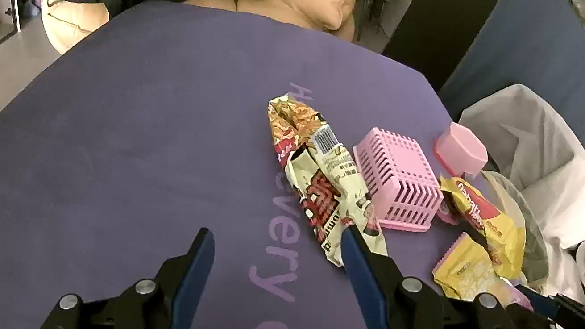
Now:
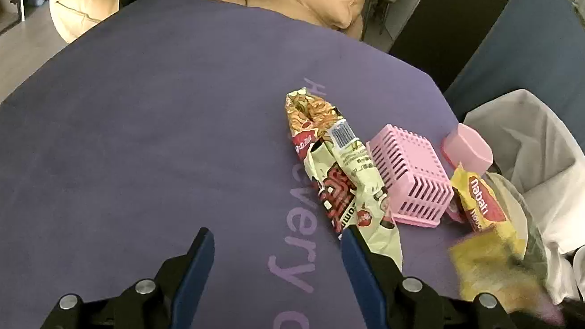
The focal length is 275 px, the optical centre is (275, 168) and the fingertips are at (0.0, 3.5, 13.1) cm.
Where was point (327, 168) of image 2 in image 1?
[310, 175]
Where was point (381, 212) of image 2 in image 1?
[365, 219]
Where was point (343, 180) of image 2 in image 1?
[327, 186]
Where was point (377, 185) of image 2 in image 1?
[360, 192]
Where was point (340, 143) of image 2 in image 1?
[323, 149]
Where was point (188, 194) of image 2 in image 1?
[172, 206]
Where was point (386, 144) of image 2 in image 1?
[372, 148]
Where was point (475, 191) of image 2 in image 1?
[464, 194]
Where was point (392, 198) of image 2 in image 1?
[376, 204]
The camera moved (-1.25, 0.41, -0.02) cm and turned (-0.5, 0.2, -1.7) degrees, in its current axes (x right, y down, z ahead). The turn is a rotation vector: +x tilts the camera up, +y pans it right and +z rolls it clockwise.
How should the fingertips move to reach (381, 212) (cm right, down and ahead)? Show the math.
Match in image 1: (365, 219)
Lens distortion: too large to triangulate
Estimated depth ≈ 15.9 cm
Right of the camera ≈ 6.5 cm
Down from the camera ≈ 2.7 cm
Offset = (right, down, depth) - fingertips = (6.5, 2.7, 15.9) - (0.0, 3.5, 13.1) = (6.5, -0.8, 2.8) cm
Between the fingers? no
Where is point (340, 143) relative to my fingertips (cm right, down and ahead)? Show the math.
Match in image 1: (323, 149)
Lens distortion: too large to triangulate
Estimated depth ≈ 18.6 cm
Right of the camera = (x - centre x) * depth / focal length = (340 - 275) * 18.6 / 275 = 4.4 cm
Down from the camera = (y - centre y) * depth / focal length = (143 - 168) * 18.6 / 275 = -1.7 cm
Offset = (right, down, depth) - fingertips = (4.4, -1.7, 18.6) - (0.0, 3.5, 13.1) = (4.4, -5.2, 5.5) cm
Between the fingers? no
